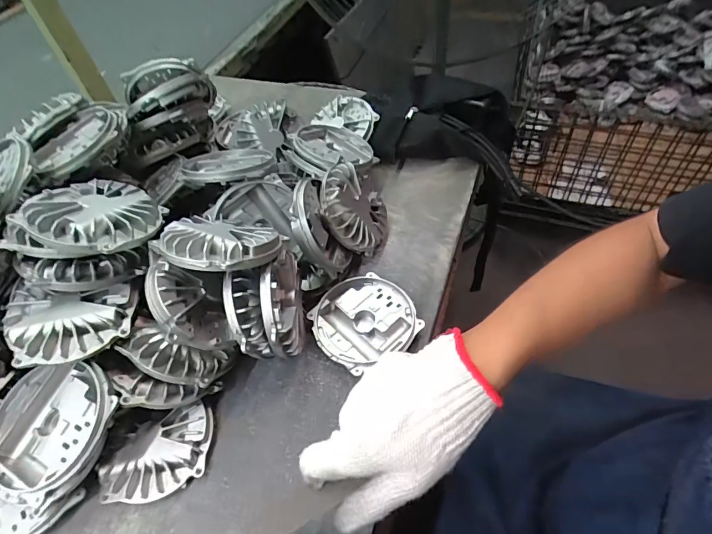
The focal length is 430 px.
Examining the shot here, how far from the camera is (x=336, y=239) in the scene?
0.50m

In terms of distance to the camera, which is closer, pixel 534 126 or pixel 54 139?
pixel 54 139

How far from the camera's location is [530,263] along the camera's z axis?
1627 millimetres

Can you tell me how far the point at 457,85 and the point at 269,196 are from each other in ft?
1.22

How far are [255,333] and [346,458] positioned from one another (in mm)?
148

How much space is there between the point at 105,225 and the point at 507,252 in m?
1.43

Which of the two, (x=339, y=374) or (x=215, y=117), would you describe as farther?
(x=215, y=117)

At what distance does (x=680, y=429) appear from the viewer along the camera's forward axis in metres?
0.44

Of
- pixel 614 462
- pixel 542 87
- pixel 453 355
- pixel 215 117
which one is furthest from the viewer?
pixel 542 87

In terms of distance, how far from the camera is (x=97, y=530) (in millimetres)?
375

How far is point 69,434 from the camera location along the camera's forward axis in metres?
0.35

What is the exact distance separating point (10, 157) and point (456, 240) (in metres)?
0.50

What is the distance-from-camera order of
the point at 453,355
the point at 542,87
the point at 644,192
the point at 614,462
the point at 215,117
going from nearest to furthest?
the point at 453,355
the point at 614,462
the point at 215,117
the point at 644,192
the point at 542,87

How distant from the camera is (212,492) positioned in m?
0.39

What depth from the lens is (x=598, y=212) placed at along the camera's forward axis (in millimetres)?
1455

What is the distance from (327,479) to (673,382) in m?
0.63

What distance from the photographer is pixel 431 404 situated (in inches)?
11.61

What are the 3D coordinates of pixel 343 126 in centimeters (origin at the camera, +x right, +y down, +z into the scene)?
(-1.9, -21.1, 63.8)

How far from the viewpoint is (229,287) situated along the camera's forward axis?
389 millimetres

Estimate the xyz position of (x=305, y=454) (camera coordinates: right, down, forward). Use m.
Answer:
(-0.039, 0.144, 0.327)

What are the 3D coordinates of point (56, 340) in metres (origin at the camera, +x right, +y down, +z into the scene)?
(-0.259, 0.064, 0.368)

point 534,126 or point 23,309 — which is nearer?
point 23,309

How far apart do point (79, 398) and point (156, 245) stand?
14.4cm
